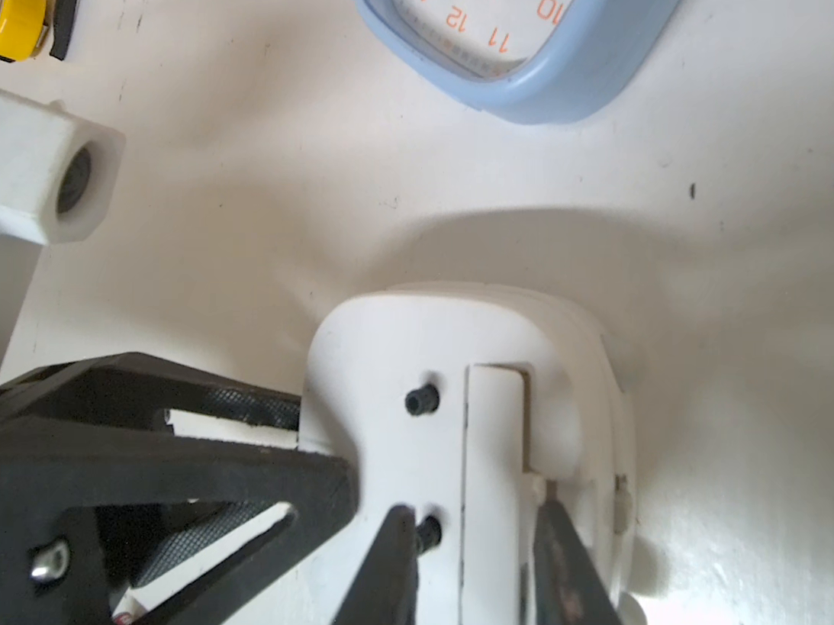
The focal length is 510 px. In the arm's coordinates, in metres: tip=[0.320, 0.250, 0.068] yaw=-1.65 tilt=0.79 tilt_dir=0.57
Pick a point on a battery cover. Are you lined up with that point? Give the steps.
Battery cover: pixel (494, 468)
Where the gripper would land if lowered straight down: (517, 500)
Offset right in the image ≈ -0.005 m
Offset up in the image ≈ 0.006 m
Image right, in the arm's axes = (cos(yaw), sin(yaw)) = (cos(-1.65), sin(-1.65)) = (-0.079, -0.997)
Image up, in the arm's axes = (-sin(yaw), cos(yaw)) = (0.997, -0.079)
Move = offset right · image right + offset up · image up = -0.005 · (-0.079, -0.997) + 0.006 · (0.997, -0.079) = (0.006, 0.005) m
Target = tip + move = (0.320, 0.250) + (0.006, 0.005) = (0.326, 0.255) m
Length of the move = √(0.006² + 0.005²) = 0.008 m
Lined up (within 0.02 m)? 0.008 < 0.02, so yes
